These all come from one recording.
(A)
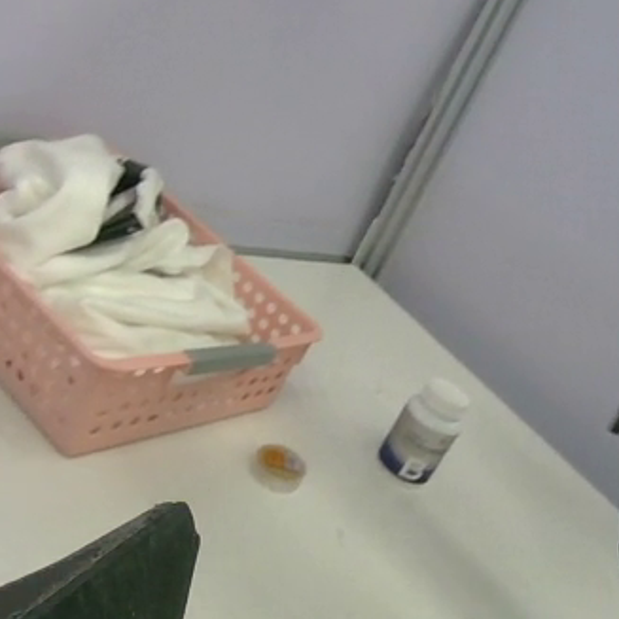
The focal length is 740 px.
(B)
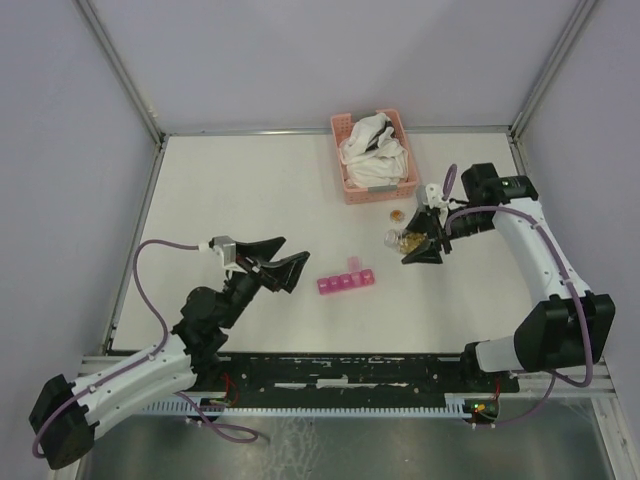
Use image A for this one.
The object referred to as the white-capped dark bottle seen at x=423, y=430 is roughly 88 millimeters long.
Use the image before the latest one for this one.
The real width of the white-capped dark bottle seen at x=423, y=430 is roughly 51 millimeters.
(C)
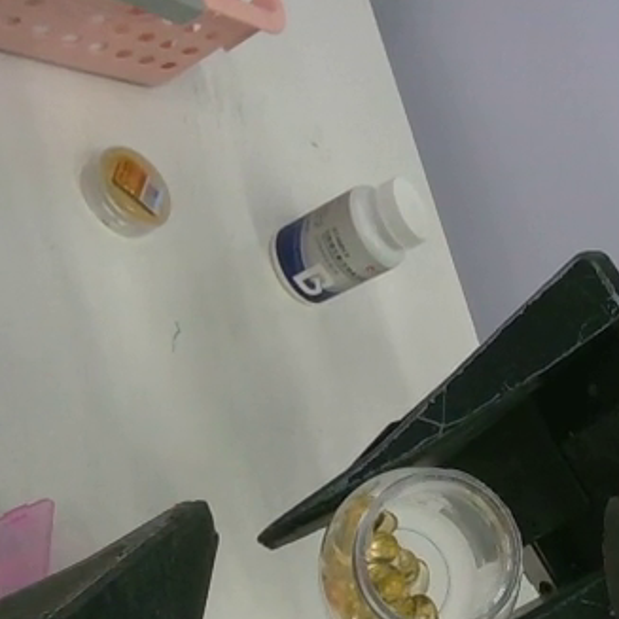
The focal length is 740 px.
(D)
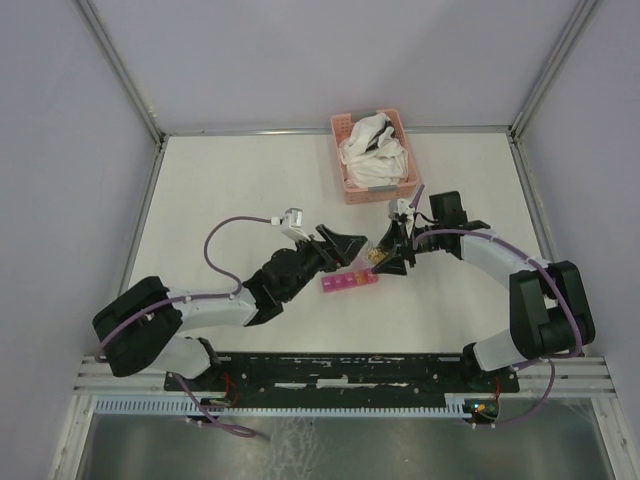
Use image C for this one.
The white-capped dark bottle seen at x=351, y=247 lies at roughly 412 millimeters from the camera.
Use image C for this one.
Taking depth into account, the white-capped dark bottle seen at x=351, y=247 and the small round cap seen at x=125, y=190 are 124 millimeters apart.
